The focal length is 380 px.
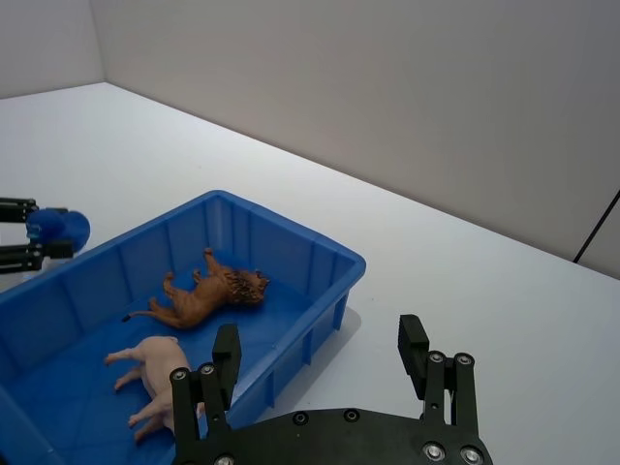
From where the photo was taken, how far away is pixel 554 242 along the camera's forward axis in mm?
473

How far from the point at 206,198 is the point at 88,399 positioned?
0.641ft

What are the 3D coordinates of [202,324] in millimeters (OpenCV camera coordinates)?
(-93, 80, 336)

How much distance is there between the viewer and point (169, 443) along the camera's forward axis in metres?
0.26

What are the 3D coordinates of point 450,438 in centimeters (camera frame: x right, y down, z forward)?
(4.0, 5.7, 10.6)

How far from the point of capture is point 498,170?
18.73 inches

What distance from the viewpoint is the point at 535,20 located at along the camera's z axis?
390mm

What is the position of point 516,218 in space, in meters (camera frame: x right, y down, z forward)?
(0.268, -0.019, 0.488)

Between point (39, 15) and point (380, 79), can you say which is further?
point (39, 15)

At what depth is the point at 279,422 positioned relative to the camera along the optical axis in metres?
0.11

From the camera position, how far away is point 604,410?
1.000ft

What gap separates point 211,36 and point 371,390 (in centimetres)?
60.7

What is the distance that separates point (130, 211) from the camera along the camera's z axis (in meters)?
0.48

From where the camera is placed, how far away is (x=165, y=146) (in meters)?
0.62

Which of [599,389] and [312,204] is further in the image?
[312,204]

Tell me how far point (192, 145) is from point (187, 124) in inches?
3.67

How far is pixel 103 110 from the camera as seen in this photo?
2.350 feet

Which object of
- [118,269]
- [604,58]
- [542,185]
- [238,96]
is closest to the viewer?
[118,269]

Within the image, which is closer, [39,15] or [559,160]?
[559,160]

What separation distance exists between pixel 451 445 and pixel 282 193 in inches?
17.87

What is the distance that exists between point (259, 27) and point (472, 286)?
18.91 inches

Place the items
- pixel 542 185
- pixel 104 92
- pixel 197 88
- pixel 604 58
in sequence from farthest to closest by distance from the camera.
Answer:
pixel 104 92 → pixel 197 88 → pixel 542 185 → pixel 604 58

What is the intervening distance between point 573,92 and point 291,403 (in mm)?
417
